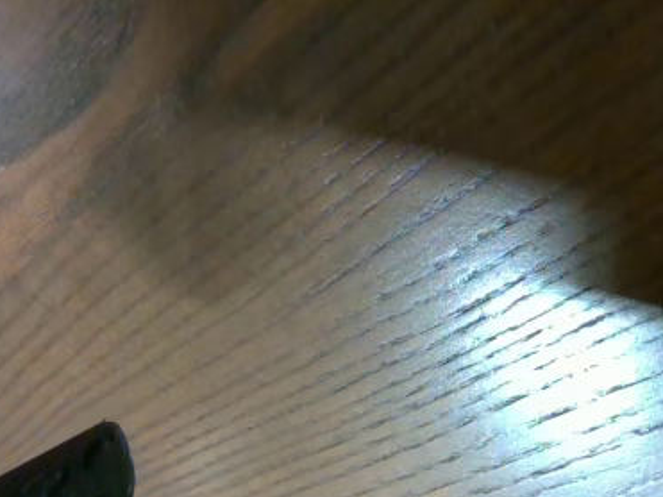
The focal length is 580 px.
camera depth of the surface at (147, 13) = 3.9 inches
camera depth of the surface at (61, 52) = 4.3 inches
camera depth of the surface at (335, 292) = 4.2 inches
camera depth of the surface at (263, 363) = 4.8 inches
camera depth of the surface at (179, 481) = 5.8 inches
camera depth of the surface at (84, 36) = 4.2 inches
